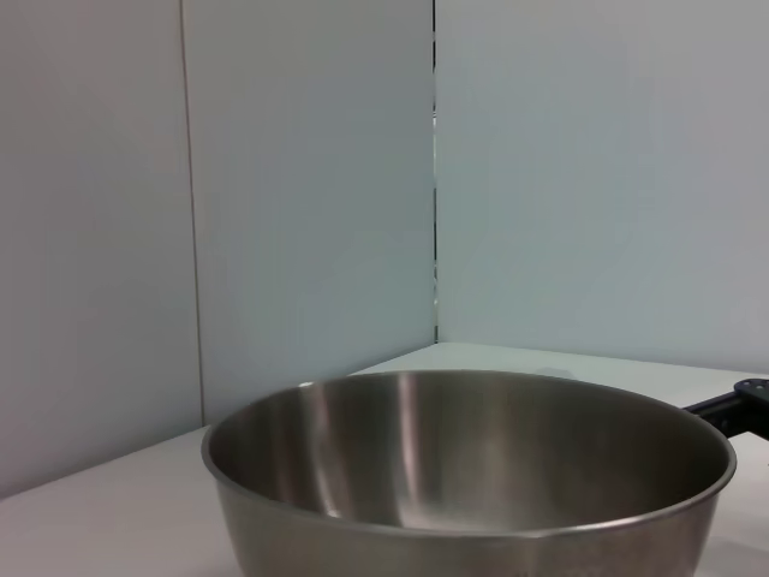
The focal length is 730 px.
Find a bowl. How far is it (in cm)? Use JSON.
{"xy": [469, 475], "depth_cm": 39.9}
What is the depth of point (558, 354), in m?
0.855
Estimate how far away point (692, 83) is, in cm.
74.7
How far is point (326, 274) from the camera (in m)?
0.750
